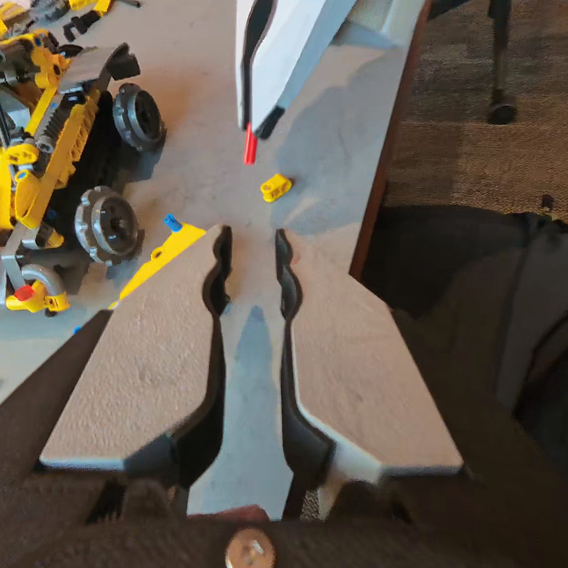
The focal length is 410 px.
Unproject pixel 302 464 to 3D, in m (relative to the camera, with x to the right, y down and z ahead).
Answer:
(0.003, 0.033, 0.076)

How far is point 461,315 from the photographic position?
256mm

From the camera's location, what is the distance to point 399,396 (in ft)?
0.25

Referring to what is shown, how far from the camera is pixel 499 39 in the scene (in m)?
1.02

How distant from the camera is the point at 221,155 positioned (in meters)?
0.24

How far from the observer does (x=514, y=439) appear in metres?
0.07

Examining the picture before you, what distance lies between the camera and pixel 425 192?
3.311ft

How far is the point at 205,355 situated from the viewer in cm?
8.2

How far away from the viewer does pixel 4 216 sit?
0.618ft

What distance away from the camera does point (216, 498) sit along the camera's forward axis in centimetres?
15.3
